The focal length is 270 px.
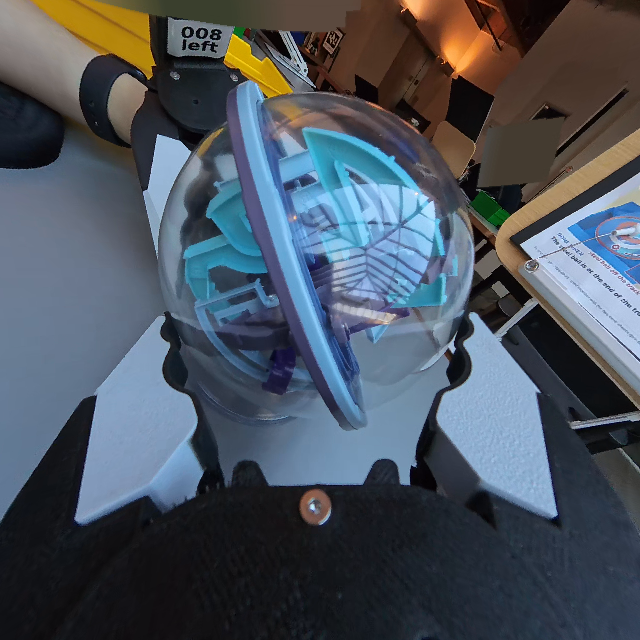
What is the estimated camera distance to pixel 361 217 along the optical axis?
0.306 ft

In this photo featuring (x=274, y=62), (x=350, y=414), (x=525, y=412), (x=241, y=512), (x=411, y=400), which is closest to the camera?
(x=241, y=512)

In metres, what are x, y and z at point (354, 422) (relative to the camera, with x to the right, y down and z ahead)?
(0.012, 0.037, 0.096)

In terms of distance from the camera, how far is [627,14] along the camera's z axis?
3.056 metres

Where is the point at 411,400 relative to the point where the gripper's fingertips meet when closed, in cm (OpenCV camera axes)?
(9.6, 9.6, 12.2)

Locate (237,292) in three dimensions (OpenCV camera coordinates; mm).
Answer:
(-29, -10, 96)

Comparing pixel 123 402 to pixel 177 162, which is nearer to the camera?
pixel 123 402

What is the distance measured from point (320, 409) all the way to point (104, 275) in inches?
6.99

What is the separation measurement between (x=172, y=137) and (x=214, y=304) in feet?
0.465

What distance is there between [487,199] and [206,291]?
223.1 centimetres

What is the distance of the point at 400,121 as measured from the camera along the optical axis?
0.109 metres

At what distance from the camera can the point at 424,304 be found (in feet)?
0.331

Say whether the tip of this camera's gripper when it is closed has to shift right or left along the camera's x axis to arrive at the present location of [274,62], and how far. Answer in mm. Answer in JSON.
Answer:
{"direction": "left", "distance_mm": 137}

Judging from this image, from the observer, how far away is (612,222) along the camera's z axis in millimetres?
281

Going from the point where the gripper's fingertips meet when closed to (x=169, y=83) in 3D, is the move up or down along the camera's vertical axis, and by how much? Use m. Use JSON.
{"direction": "up", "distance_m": 0.140}

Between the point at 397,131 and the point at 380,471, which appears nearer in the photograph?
the point at 380,471

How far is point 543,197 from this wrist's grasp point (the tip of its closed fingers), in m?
0.346

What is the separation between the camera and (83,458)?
0.204 feet

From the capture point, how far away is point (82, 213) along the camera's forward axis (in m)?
0.205

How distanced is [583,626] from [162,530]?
68 mm

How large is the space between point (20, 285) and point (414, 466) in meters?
0.295

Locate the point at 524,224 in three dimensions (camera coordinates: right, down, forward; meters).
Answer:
(0.248, -0.116, 0.326)

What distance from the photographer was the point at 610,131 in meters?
3.177

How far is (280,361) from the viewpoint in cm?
9.8

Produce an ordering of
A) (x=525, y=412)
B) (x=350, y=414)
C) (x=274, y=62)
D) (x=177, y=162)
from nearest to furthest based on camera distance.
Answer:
(x=525, y=412) < (x=350, y=414) < (x=177, y=162) < (x=274, y=62)

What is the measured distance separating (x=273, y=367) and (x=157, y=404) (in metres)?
0.038

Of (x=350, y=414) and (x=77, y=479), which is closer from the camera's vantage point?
(x=77, y=479)
